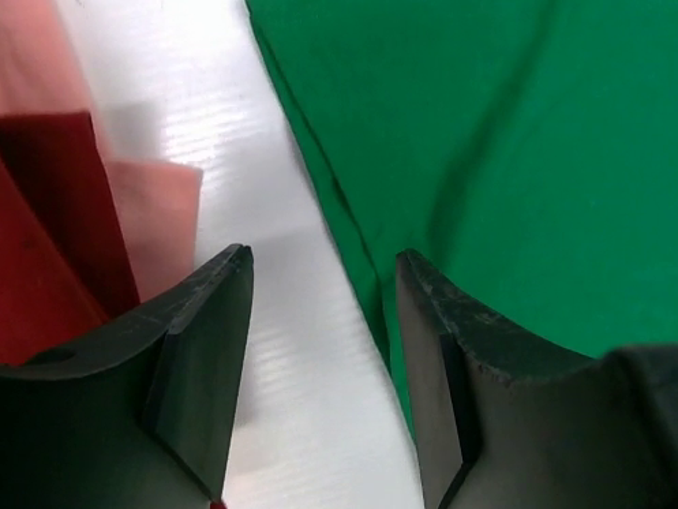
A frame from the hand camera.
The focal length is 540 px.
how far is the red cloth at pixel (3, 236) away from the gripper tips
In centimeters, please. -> 8.0
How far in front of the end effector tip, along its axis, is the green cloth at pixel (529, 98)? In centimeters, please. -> 7.3
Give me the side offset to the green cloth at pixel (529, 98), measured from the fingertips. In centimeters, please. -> 7.6 to the right
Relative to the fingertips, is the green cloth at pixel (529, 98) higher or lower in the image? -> higher
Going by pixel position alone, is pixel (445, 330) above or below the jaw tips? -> below
